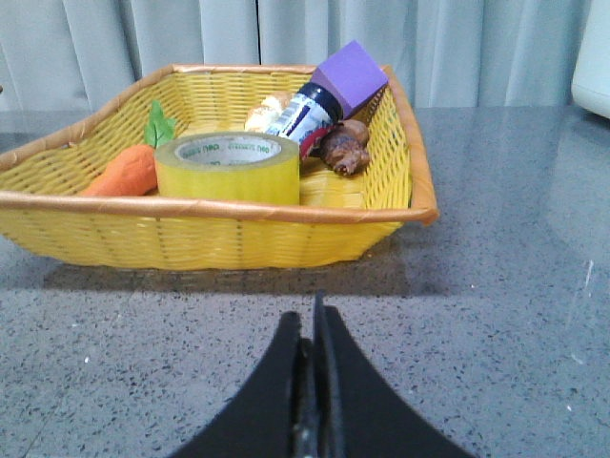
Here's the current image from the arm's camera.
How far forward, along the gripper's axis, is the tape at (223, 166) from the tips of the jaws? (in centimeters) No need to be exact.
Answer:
22 centimeters.
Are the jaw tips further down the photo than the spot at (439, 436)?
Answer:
No.
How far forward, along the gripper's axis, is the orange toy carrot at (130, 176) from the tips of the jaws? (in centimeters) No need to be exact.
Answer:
26 centimeters.
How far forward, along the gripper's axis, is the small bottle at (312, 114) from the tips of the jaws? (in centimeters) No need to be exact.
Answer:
34 centimeters.
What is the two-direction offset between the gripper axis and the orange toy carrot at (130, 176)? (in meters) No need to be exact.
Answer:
0.14 meters left, 0.03 meters down.
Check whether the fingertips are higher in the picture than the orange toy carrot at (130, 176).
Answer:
No.
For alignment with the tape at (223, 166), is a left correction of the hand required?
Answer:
Yes.
